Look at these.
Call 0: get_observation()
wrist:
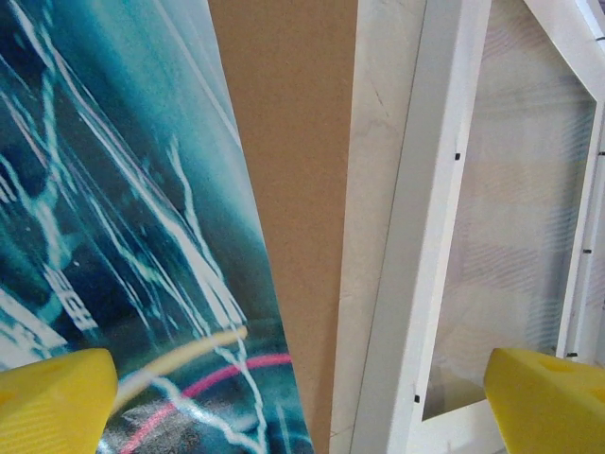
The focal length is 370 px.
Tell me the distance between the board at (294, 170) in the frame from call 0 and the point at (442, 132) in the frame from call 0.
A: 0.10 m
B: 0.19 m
A: 0.10 m
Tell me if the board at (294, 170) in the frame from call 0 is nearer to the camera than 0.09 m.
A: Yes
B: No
B: No
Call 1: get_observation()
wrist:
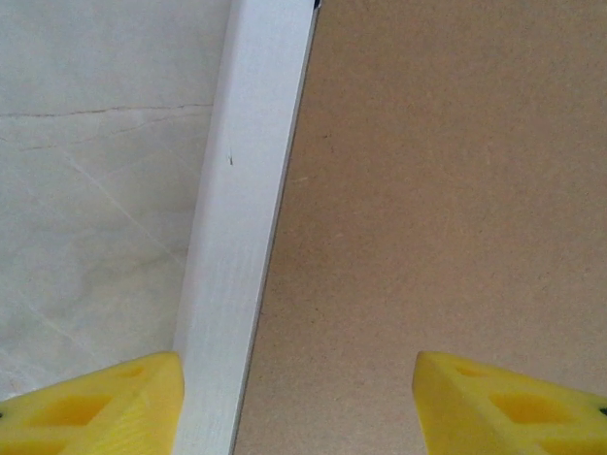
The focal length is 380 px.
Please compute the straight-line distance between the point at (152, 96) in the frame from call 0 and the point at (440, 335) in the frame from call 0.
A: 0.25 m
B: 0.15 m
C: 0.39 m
A: 0.25 m
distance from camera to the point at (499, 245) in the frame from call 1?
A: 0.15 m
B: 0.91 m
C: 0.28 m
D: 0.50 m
A: 0.15 m
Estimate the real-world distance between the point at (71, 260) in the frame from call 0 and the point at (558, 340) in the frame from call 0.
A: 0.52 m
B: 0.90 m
A: 0.52 m
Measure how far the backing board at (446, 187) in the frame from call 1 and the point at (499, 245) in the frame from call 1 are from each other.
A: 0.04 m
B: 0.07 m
A: 0.04 m
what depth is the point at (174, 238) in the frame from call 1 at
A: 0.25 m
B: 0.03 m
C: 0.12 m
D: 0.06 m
C: 0.12 m
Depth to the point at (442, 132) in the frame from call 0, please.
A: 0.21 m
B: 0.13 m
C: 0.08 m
A: 0.21 m
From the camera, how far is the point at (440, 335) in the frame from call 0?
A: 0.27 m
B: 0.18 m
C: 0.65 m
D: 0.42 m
A: 0.27 m
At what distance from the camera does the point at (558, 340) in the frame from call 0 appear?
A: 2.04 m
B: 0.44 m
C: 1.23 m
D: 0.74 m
B: 0.44 m
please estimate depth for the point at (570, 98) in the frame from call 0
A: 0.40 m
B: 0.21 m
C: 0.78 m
A: 0.40 m
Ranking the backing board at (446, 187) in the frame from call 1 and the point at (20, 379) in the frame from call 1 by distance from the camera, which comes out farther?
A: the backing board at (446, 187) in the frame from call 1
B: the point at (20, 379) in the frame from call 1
A: the backing board at (446, 187) in the frame from call 1
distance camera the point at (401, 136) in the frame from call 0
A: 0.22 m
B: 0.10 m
A: 0.22 m
